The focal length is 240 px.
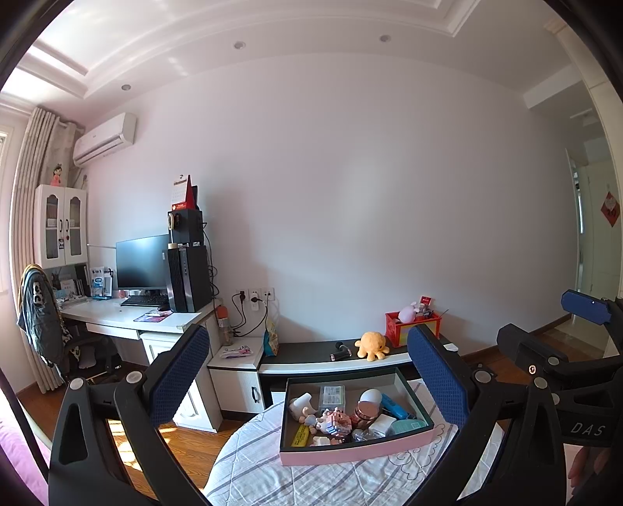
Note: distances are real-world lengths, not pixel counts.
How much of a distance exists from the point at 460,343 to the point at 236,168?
2.10 meters

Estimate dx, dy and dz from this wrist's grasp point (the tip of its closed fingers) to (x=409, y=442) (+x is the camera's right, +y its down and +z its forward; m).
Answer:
(0.182, 0.296, 0.170)

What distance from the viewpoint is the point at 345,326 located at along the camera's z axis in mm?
1511

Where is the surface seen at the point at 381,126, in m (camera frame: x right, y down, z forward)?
(0.519, -0.900, 1.436)

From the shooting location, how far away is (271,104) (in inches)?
56.63

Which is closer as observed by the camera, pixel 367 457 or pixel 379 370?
pixel 367 457

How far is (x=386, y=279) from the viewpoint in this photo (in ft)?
4.89

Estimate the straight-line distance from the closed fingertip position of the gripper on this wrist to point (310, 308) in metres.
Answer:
1.41

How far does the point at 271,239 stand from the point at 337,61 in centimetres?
148.8

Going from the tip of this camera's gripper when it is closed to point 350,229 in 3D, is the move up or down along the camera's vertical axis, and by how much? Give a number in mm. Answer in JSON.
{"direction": "up", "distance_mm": 201}

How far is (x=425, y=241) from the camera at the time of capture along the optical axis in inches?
58.01

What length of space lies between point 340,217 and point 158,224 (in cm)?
128.2

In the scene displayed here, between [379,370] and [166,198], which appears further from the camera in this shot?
[166,198]

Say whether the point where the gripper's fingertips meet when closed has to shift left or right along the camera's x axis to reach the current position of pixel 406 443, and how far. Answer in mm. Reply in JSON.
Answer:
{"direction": "right", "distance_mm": 177}

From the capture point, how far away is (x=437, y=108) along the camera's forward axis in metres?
1.41

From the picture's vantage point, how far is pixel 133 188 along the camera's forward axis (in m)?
1.48

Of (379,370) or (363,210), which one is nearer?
(379,370)

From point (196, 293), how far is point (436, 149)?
185.4 cm

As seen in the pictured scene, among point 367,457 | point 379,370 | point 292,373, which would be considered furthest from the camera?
point 292,373

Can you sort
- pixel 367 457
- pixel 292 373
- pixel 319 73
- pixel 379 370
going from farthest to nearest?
pixel 319 73 > pixel 292 373 > pixel 379 370 > pixel 367 457

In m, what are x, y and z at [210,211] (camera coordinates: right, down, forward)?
(-0.632, -0.299, 1.482)

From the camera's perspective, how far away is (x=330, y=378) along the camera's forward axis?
0.53 metres

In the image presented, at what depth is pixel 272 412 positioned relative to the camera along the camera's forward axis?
1.514ft

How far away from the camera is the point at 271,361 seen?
127.0 cm

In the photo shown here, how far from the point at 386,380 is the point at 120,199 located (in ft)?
7.00

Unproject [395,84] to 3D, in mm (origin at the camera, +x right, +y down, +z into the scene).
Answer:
(688, -1324, 1407)

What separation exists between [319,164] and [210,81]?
116.8 cm
